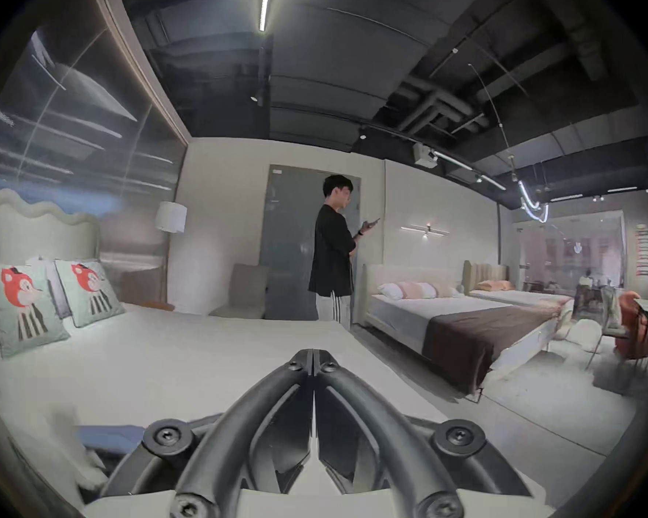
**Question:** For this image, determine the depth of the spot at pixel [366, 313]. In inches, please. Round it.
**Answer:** Around 116 inches.

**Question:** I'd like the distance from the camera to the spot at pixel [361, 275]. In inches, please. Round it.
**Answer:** Around 123 inches.

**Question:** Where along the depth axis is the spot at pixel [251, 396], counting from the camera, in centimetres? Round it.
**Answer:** Around 7 centimetres.

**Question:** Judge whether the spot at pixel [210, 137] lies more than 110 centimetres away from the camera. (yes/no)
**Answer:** Yes.

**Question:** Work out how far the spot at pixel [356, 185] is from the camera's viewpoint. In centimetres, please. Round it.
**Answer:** Around 316 centimetres.

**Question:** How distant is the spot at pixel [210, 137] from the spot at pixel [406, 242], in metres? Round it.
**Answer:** Around 3.64 metres.

